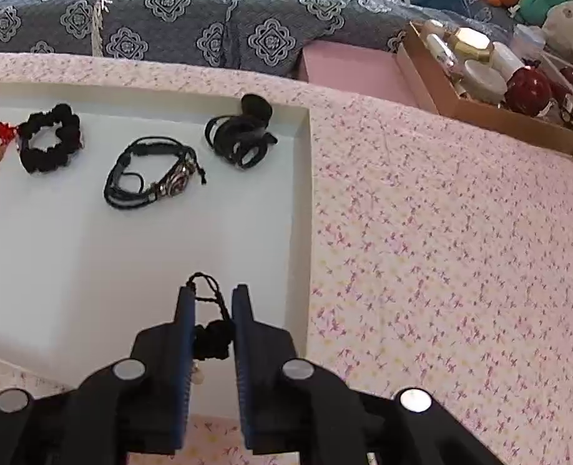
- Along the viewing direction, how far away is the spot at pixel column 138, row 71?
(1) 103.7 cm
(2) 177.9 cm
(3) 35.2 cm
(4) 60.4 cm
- (3)
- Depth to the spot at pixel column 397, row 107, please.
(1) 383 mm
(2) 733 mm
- (1)
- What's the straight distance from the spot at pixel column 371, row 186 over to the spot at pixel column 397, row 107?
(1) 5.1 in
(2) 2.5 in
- (1)
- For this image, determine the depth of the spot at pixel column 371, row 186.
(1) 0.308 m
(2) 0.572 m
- (1)
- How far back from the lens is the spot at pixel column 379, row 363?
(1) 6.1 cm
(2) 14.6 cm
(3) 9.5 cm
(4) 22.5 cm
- (4)
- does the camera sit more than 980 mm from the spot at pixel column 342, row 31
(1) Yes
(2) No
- (2)
